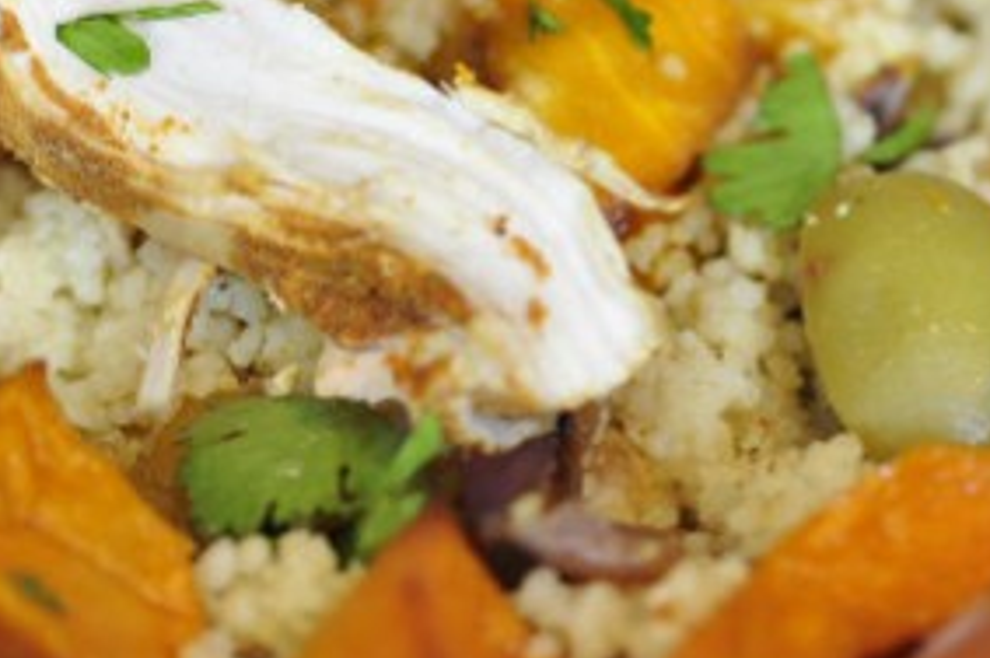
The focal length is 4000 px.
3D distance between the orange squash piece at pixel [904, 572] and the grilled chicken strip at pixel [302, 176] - 5.9 cm
